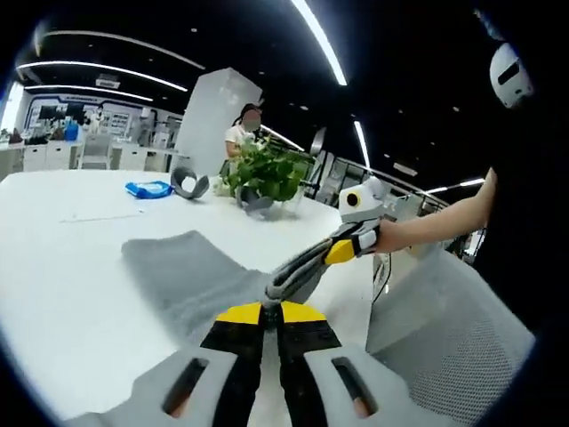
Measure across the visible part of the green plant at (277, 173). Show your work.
Real size ≈ 34.1 cm
Endpoints: (231, 168), (303, 176)
Size in pixels = sqrt((303 - 231)^2 + (176 - 168)^2) = 72 px
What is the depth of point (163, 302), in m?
0.200
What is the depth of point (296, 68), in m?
2.577
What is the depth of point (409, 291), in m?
0.284
